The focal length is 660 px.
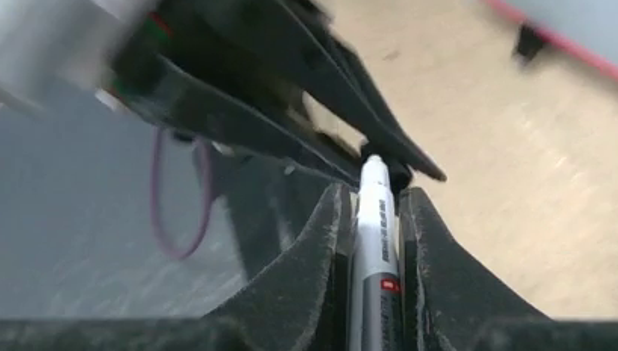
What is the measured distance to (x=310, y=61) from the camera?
24.0cm

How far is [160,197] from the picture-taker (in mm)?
674

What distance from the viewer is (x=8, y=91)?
17.6 cm

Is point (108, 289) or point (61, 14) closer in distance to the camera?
point (61, 14)

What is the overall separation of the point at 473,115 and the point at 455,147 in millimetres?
31

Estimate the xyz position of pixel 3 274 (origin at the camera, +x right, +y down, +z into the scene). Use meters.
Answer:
(-0.327, 0.105, 0.758)

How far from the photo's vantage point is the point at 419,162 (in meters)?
0.272

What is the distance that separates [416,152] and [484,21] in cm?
32.4

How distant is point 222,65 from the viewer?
0.773 feet

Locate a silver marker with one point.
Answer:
(375,288)

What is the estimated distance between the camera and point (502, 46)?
53.3cm

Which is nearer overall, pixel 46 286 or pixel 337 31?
pixel 337 31

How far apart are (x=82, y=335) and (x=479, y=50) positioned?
1.775 ft

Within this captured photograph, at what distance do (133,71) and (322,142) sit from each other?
0.246ft

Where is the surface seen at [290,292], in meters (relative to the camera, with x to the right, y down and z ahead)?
(-0.002, 0.016, 0.091)

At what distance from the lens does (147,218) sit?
2.210ft

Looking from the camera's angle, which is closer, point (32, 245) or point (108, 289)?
point (108, 289)

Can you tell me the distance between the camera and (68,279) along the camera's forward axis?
70.2cm
